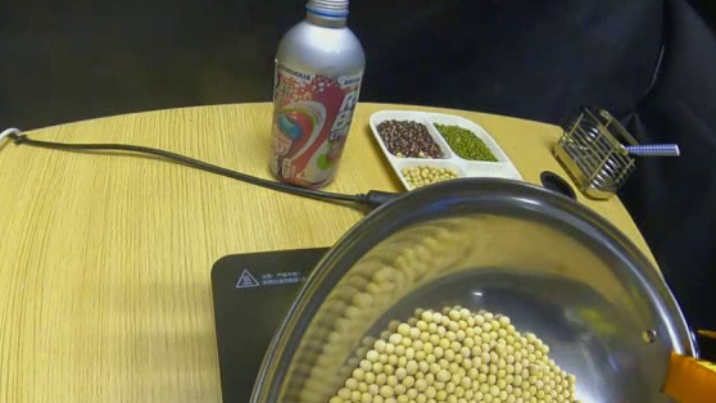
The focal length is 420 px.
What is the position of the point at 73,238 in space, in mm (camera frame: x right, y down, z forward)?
(-212, 23, 256)

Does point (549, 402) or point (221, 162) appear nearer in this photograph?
point (549, 402)

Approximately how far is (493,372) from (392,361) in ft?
0.196

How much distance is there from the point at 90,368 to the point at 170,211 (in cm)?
15.0

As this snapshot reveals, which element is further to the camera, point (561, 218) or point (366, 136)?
point (366, 136)

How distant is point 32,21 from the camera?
302mm

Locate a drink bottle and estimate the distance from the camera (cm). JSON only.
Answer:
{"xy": [315, 93], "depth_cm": 26.5}

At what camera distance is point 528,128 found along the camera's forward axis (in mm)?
522

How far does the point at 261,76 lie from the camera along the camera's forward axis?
0.449 meters

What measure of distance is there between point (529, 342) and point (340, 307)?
131 mm

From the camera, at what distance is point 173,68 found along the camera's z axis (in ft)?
1.337

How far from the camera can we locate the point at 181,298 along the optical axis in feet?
0.791

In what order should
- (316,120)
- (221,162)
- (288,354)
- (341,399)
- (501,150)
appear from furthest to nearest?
(501,150) → (221,162) → (316,120) → (341,399) → (288,354)

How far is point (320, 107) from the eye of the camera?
27.4 centimetres

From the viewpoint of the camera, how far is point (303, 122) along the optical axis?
0.933ft

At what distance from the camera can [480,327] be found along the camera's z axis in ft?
0.674

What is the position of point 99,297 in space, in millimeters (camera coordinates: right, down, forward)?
(-171, 68, 227)

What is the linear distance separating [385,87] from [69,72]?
0.368 meters
